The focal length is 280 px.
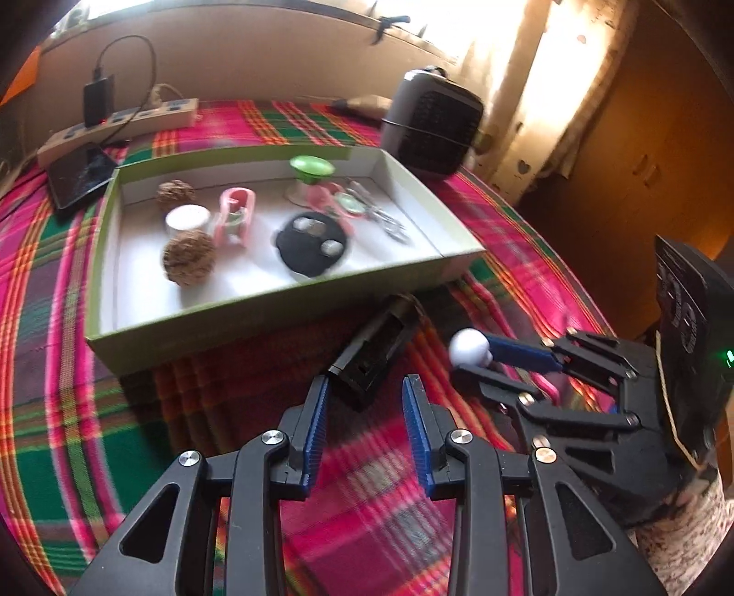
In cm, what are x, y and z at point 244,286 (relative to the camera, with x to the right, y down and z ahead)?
(-6.8, -1.4, 14.7)

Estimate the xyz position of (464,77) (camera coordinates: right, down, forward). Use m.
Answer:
(0.198, -0.480, 0.406)

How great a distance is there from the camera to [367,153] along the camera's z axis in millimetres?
243

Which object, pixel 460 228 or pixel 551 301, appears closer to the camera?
pixel 460 228

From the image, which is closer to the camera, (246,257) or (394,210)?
(246,257)

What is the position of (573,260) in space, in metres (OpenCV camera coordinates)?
(0.766, -0.190, 0.834)

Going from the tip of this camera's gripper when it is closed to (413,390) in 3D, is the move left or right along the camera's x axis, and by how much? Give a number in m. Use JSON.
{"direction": "right", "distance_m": 0.018}

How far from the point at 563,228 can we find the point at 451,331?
3.211 feet

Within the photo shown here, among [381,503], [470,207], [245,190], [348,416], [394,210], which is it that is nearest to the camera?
[381,503]

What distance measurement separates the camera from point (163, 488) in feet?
0.162

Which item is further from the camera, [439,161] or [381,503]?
[439,161]

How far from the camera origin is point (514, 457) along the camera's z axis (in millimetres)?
70

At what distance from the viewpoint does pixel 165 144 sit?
0.210 meters

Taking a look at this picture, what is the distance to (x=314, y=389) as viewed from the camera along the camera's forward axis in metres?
0.107

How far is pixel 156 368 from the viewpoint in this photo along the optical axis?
0.336ft

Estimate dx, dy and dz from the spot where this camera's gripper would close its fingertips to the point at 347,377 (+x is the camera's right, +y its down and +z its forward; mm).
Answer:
(-8, -7, -13)

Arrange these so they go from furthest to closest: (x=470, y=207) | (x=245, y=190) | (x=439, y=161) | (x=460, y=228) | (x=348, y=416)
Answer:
(x=470, y=207) > (x=439, y=161) > (x=460, y=228) > (x=245, y=190) > (x=348, y=416)

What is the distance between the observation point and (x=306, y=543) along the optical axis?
8.5cm

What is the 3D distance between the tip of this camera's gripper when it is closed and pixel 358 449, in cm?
3.1

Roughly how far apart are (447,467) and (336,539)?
0.214 feet

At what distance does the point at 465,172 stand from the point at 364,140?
0.194m

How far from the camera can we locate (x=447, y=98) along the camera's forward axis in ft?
0.768

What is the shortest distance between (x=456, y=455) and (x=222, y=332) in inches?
4.03

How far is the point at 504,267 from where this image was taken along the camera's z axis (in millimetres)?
264

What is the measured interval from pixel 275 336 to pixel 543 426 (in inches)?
5.39

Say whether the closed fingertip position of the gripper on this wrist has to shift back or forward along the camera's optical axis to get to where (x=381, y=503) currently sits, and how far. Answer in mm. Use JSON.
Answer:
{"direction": "back", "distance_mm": 25}

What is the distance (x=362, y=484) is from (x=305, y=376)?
2.27 inches
